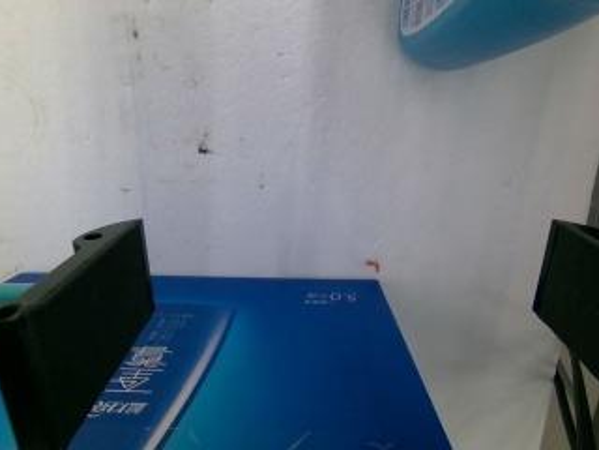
Q: How much distance separates the camera from the surface at column 203, row 329?
A: It's 8.3 in away.
Q: I'd like to know the distance between the surface at column 212, row 30 and the surface at column 180, row 368.
A: Looks like 7.3 in.
Q: Seen from the camera, which is farther off, the surface at column 487, row 79 or the surface at column 180, row 368?
A: The surface at column 487, row 79 is the farther one.
Q: Could you estimate how far the surface at column 555, row 179 is from the camera?
A: It's 10.4 in away.
Q: What's the distance from my viewpoint to the surface at column 553, row 338?
A: The depth is 11.7 in.
